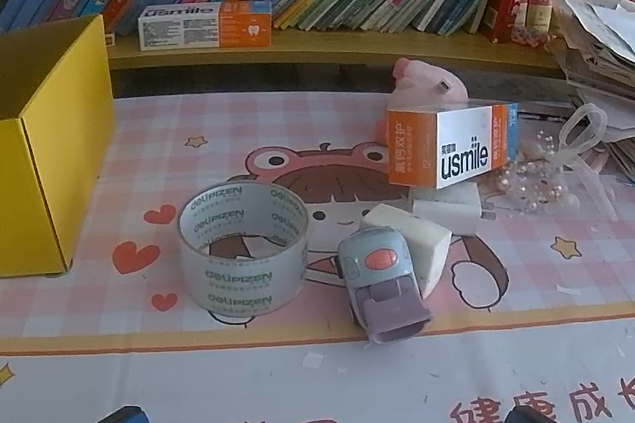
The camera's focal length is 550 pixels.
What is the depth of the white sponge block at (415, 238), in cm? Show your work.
Actual size ≈ 5.7 cm
Endpoints: (385, 204), (442, 270)
Size in the image = √((442 − 385)² + (270 − 204)²) = 87 px
Depth = focal length × actual size ÷ size in the image = 550 × 5.7 ÷ 87 = 36.0 cm
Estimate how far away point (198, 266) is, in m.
0.310
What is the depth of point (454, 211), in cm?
38.5
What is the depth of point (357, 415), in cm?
28.6
